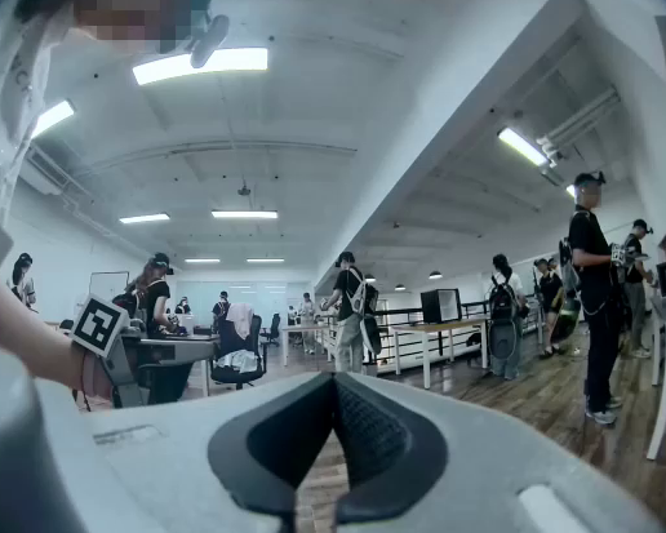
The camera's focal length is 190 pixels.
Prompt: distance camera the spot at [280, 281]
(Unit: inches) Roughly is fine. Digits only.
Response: 239

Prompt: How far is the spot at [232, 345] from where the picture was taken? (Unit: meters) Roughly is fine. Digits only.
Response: 2.05

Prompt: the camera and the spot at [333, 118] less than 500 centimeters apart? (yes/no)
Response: yes

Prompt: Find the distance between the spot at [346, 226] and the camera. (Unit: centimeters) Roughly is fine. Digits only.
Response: 349

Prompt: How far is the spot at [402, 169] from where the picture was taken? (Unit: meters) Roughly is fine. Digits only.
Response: 1.67

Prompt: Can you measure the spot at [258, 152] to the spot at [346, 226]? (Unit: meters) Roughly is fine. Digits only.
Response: 2.05

